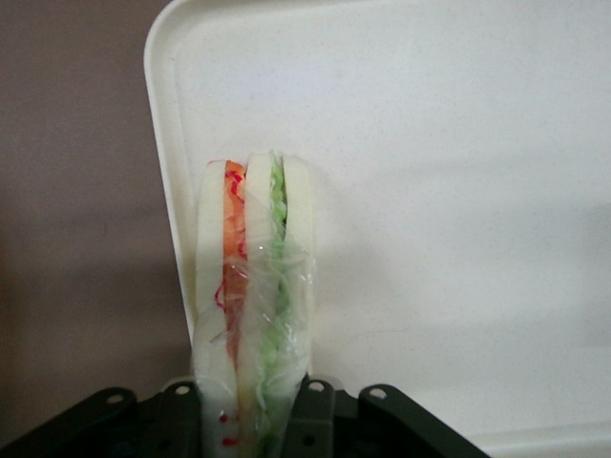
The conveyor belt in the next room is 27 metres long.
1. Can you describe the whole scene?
A pale tray with a rounded corner and a raised rim sits on a brownish surface. A wrapped sandwich with white bread and orange-red and green fillings is at its left side, between black gripper fingers at the bottom of the view. The rest of the visible tray is empty.
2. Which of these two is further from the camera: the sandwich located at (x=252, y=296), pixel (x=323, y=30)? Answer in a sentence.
Of the sandwich located at (x=252, y=296) and pixel (x=323, y=30), the one with the larger depth is pixel (x=323, y=30).
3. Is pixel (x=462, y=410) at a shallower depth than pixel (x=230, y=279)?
No.
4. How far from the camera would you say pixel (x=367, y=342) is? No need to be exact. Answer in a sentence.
The range from the camera to pixel (x=367, y=342) is 0.20 meters.
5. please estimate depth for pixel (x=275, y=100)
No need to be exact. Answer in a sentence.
The distance between the camera and pixel (x=275, y=100) comes out to 0.19 meters.
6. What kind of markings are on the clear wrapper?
The clear wrapper has small red printed markings on it.
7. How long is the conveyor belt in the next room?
The conveyor belt in the next room is 27 metres long.
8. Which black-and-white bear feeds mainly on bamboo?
The giant panda
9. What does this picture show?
A black gripper is at a plastic-wrapped sandwich that lies over a white tray on a brown surface.
